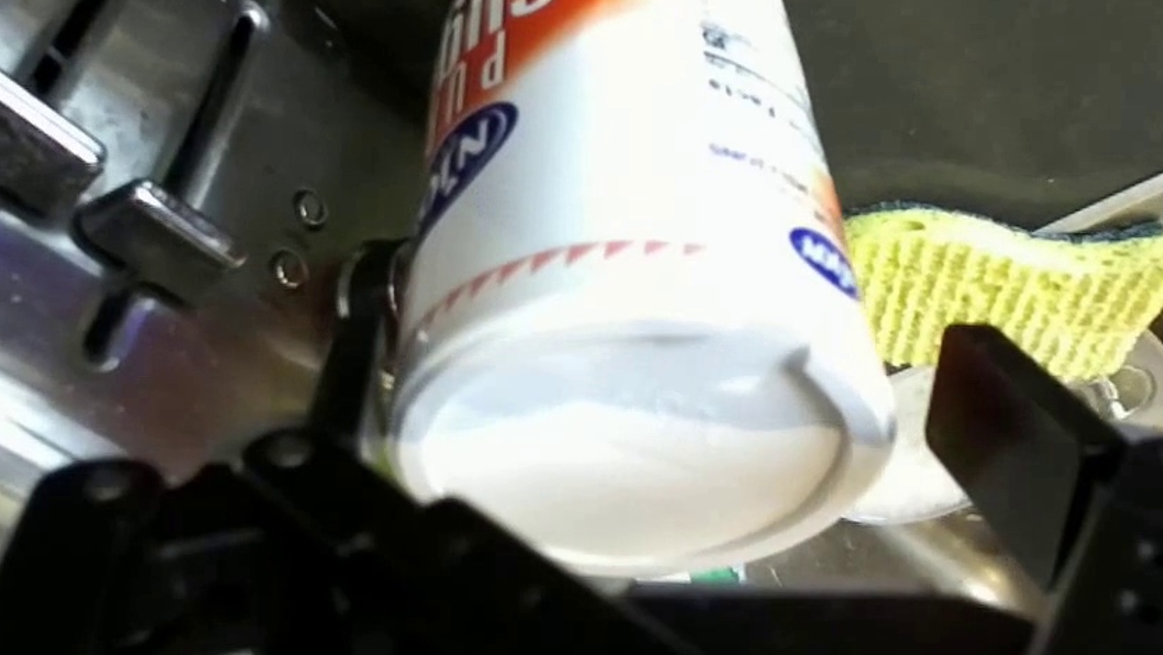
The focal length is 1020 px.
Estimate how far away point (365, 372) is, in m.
0.135
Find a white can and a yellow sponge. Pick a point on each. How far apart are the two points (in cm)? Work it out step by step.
White can: at (644, 404), depth: about 14.9 cm
Yellow sponge: at (1071, 292), depth: about 35.5 cm
Offset in the image plane: about 18.2 cm
Depth offset = 35.5 - 14.9 = 20.6 cm
Total distance = sqrt(offset in the image plane^2 + depth offset^2) = sqrt(18.2^2 + 20.6^2) = 27.5 cm
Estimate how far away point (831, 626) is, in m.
0.092
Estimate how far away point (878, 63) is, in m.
0.322
